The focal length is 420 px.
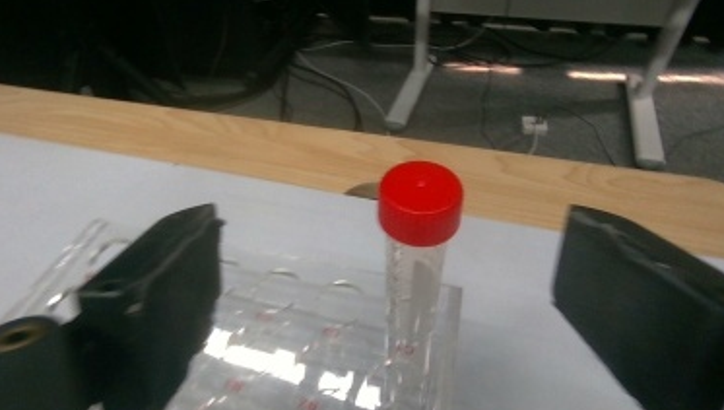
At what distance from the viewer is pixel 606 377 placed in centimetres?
19.5

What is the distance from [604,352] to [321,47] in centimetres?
195.2

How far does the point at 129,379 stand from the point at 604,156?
4.667ft

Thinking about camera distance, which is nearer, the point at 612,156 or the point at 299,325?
the point at 299,325

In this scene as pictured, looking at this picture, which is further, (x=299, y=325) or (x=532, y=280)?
(x=532, y=280)

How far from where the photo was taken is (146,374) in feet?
0.205

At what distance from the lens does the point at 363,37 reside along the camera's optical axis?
1551 mm

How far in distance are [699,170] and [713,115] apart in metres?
0.306

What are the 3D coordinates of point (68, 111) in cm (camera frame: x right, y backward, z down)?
(-30.3, -42.1, -9.6)

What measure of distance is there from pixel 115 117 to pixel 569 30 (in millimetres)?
1925

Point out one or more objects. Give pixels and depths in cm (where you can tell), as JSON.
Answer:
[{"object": "clear plastic rack", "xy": [255, 362]}, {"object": "test tube", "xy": [418, 255], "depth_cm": 10.8}]

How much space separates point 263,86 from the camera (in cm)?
163.2

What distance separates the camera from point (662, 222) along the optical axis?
285mm

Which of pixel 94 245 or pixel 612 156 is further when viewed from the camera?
pixel 612 156

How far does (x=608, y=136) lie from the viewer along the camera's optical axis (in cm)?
132.8

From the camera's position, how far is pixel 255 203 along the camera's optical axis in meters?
0.285

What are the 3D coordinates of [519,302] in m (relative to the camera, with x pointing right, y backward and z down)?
(0.082, -0.224, 0.051)

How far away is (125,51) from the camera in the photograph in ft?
4.482
